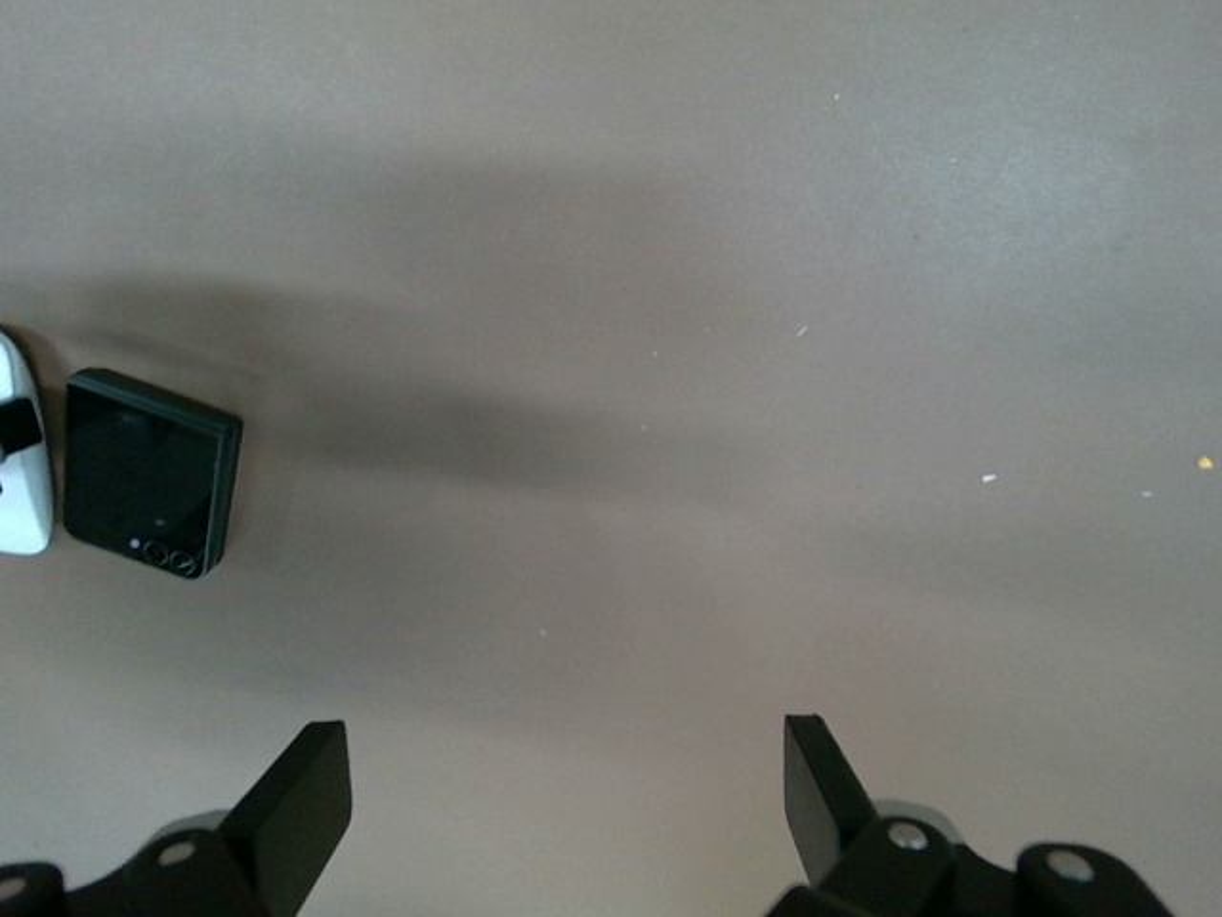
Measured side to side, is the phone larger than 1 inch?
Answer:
Yes
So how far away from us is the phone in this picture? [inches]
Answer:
13.0 inches
